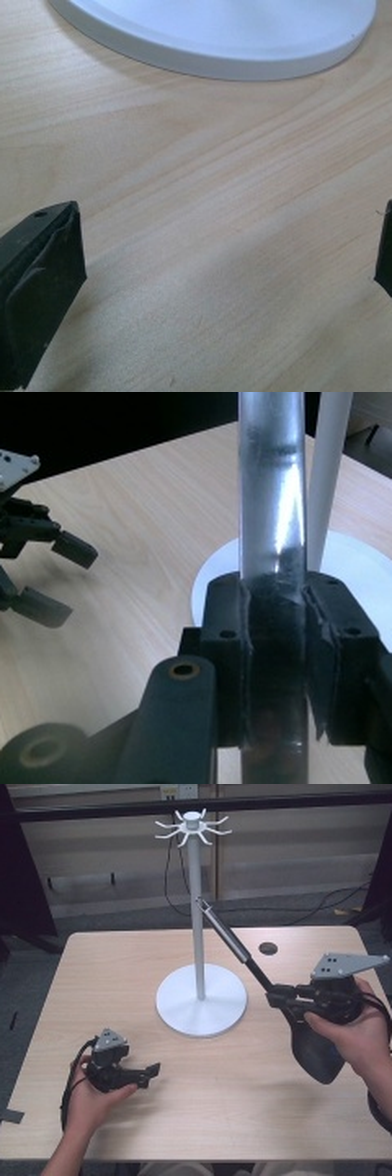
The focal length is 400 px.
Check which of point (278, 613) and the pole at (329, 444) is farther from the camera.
the pole at (329, 444)
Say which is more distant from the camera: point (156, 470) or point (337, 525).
point (156, 470)
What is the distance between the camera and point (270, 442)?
0.088 m
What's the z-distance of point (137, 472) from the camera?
0.561 m
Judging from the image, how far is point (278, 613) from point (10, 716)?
0.292 m
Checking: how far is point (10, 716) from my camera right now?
0.316 m
